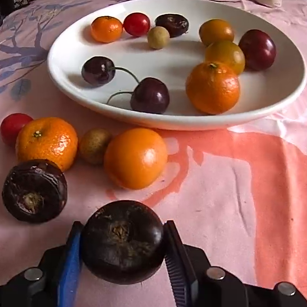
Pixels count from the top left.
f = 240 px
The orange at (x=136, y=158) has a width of 39 mm.
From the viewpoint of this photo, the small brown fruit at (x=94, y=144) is 156 mm away.
